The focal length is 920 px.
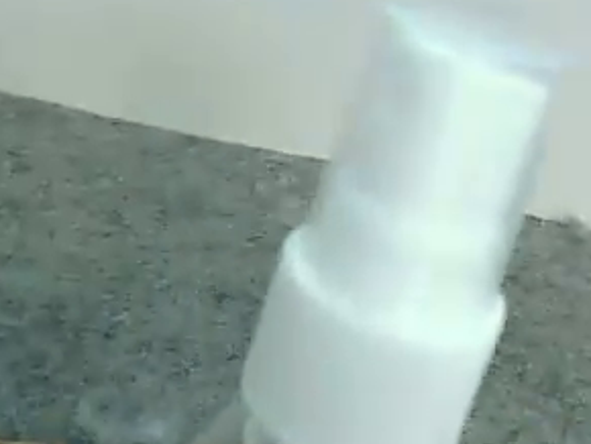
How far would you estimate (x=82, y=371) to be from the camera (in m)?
0.23

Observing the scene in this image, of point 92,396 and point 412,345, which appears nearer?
point 412,345

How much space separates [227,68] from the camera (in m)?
0.30

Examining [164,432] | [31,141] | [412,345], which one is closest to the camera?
[412,345]

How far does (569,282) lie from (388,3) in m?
0.10

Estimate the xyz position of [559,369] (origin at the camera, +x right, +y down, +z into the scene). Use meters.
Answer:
(0.071, 0.040, 0.245)

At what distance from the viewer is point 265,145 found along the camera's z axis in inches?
12.21

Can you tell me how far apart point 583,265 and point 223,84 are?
5.01 inches

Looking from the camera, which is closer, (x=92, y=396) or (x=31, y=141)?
(x=92, y=396)

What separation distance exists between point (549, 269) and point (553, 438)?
2.52 inches

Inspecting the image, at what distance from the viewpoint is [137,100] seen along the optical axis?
1.026 ft

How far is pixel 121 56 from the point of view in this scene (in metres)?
0.31

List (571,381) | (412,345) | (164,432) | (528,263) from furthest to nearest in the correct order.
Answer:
1. (528,263)
2. (571,381)
3. (164,432)
4. (412,345)

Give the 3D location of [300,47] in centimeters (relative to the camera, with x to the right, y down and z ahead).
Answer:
(0.2, -5.4, 29.0)

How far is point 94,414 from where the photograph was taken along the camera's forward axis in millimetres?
220

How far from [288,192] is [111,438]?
10.7cm

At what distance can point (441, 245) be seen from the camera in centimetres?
7.8

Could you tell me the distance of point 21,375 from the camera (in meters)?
0.23

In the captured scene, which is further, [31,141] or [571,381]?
[31,141]

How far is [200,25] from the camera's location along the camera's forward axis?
29.4cm

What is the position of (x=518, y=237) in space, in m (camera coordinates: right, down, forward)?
(0.069, 0.005, 0.286)

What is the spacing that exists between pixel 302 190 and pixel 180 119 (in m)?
0.05
